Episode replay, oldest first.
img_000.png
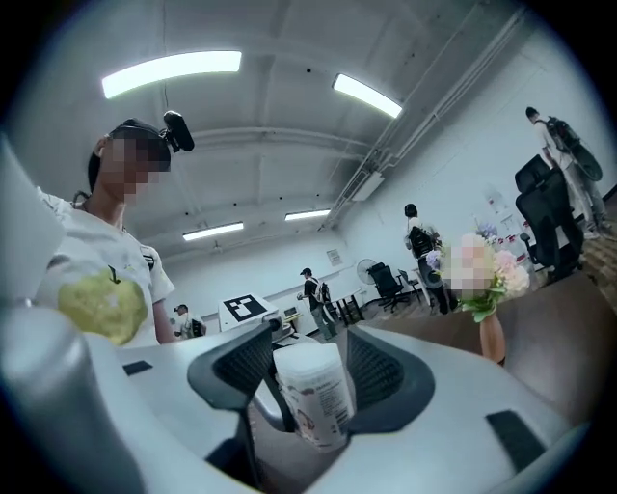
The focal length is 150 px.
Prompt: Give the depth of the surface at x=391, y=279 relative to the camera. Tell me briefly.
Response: Its depth is about 3.0 m.

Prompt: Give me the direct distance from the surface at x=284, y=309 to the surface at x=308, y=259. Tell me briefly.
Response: Best guess: 1.6 m.

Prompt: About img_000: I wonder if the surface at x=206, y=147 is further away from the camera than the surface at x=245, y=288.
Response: No.

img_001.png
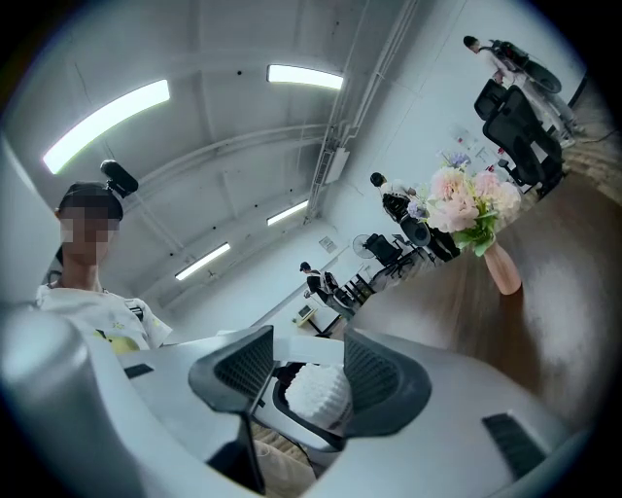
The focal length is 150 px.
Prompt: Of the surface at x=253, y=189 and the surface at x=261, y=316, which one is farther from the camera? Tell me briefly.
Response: The surface at x=261, y=316, I'd say.

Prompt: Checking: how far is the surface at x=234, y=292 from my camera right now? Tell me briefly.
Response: 3.5 m from the camera.

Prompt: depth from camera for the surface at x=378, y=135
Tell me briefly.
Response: Maybe 2.3 m.

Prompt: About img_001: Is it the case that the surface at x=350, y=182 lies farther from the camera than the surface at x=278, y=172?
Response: Yes.

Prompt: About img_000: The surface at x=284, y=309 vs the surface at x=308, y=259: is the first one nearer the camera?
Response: Yes.

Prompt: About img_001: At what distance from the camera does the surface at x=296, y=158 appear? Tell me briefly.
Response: Looks like 2.8 m.

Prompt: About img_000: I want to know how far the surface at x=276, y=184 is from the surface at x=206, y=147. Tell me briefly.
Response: My estimate is 1.5 m.

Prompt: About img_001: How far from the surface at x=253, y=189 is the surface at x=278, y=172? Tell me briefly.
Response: Looks like 0.6 m.

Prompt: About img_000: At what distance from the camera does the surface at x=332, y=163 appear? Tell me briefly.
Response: 2.8 m, roughly.

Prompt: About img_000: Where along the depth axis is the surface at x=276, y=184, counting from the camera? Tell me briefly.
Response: 2.9 m.

